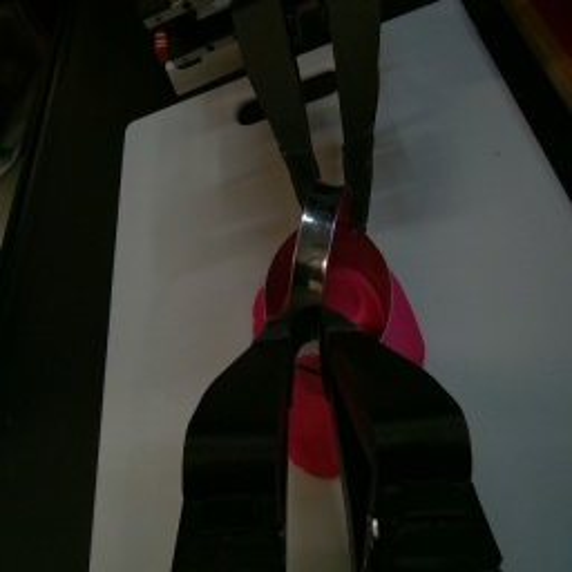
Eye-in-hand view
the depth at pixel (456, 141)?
About 8.7 inches.

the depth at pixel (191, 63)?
About 11.3 inches.

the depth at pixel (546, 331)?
About 6.7 inches.

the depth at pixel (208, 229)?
About 9.5 inches.

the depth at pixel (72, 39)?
About 14.9 inches.

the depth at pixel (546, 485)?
About 5.9 inches.

